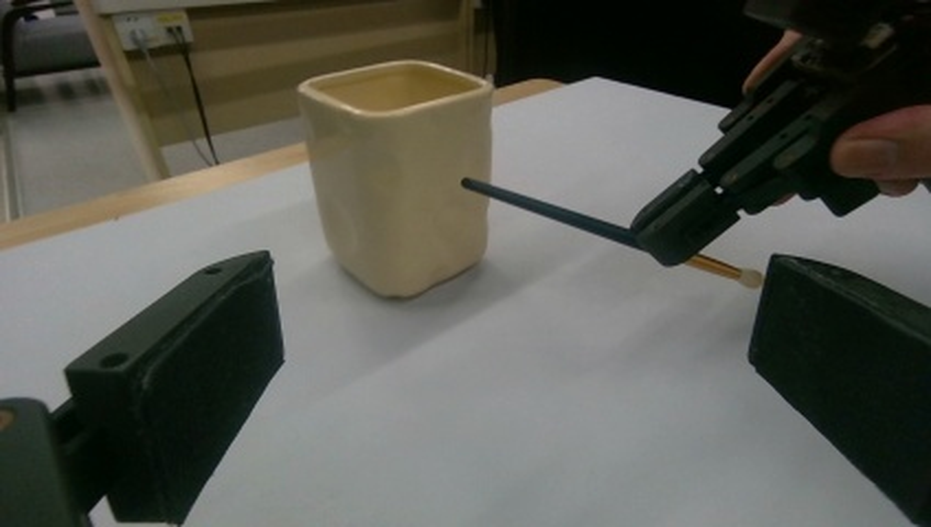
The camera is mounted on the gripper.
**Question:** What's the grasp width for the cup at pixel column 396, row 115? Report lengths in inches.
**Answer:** I'd put it at 3.8 in.

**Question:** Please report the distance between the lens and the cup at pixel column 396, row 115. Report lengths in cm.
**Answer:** About 21.2 cm.

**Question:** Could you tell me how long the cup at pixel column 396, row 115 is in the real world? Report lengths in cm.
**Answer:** Somewhere around 14.0 cm.

